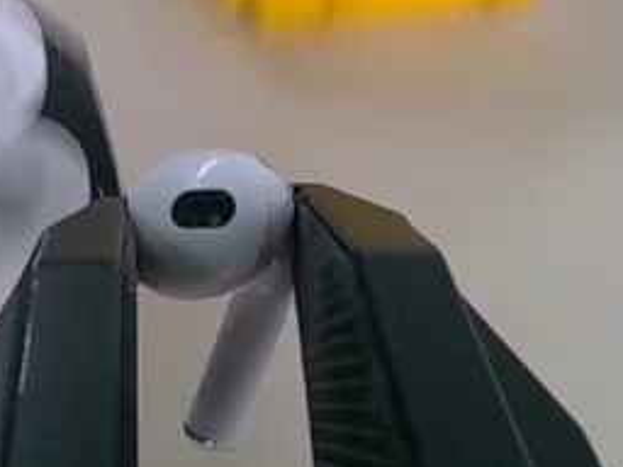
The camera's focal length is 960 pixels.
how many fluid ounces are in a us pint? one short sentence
there are 16 us fluid ounces in a us pint.
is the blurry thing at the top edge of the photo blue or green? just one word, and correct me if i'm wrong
yellow
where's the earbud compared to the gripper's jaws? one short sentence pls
the earbud is between the gripper's two jaws.
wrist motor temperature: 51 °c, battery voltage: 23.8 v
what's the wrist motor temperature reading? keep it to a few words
51 °c
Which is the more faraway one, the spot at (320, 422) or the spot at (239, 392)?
the spot at (239, 392)
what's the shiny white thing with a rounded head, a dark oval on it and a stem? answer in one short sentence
it's a wireless earbud.
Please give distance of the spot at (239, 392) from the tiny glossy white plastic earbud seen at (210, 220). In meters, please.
0.027 metres
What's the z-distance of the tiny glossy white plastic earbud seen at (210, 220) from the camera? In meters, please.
0.098 metres
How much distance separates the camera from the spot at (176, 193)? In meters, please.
0.098 metres
